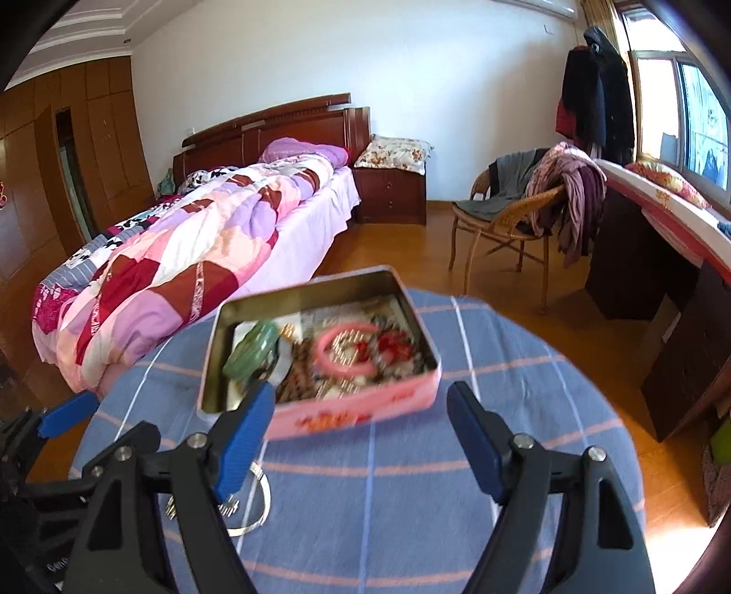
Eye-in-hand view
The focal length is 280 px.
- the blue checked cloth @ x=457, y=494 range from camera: 16 cm
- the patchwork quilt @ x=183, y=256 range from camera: 71 cm
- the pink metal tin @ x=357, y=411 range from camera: 21 cm
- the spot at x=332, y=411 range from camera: 20 cm
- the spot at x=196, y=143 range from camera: 208 cm
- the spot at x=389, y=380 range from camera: 23 cm
